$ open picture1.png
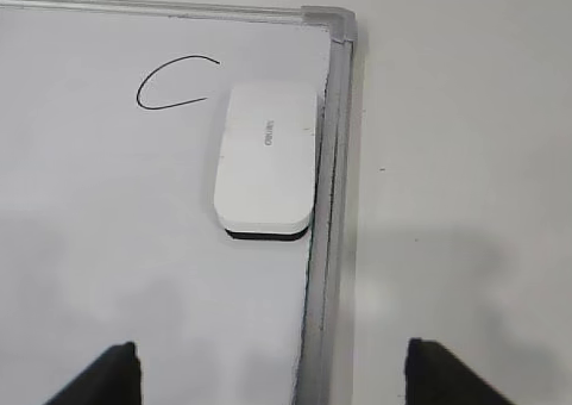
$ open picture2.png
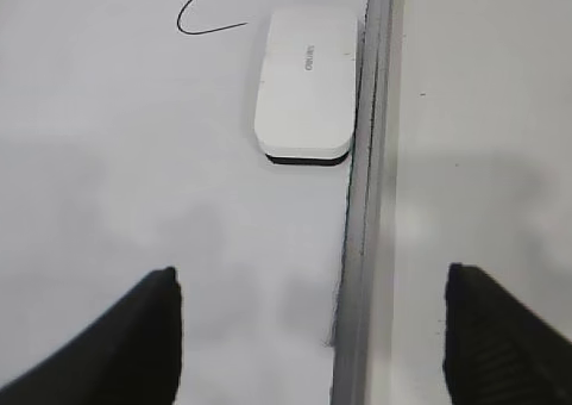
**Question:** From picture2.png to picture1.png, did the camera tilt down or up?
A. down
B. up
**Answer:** B

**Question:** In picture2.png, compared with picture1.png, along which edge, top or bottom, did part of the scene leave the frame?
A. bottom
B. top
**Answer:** B

